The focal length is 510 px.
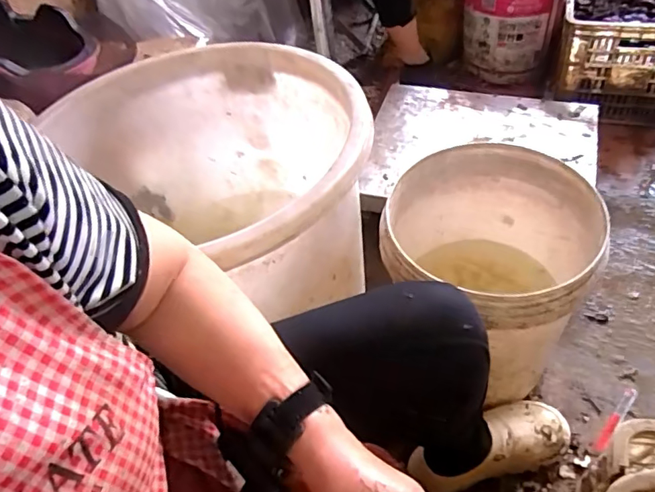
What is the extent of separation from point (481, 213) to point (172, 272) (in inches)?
24.51

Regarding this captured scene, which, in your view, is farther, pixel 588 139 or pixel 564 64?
pixel 564 64

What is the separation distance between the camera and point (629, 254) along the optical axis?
105.8 centimetres

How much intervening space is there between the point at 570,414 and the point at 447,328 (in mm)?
547

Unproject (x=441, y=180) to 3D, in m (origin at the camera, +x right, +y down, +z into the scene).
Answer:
(0.183, -0.104, 0.814)

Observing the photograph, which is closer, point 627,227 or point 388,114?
point 627,227

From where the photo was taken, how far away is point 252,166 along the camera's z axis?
96.2 centimetres

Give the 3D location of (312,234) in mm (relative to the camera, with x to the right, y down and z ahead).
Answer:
(-16, -12, 619)

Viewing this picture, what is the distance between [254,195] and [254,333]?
0.60 m

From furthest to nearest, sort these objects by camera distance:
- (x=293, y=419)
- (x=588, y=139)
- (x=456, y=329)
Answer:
(x=588, y=139)
(x=456, y=329)
(x=293, y=419)

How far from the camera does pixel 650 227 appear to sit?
1.10 metres

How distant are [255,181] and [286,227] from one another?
18.06 inches

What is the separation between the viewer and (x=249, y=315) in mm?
413

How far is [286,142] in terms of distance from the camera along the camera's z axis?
92.4 cm

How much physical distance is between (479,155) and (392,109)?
0.54 metres

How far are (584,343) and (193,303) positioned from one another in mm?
814

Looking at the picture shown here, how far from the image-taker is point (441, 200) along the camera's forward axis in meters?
0.86

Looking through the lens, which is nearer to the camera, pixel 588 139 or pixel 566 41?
pixel 588 139

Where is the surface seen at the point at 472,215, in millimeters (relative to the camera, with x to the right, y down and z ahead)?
(256, -53, 888)

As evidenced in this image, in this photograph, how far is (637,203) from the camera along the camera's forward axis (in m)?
1.15

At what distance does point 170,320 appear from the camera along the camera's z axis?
39.5 centimetres

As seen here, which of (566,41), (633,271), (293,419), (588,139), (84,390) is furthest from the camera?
(566,41)

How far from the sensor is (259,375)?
38.6 cm
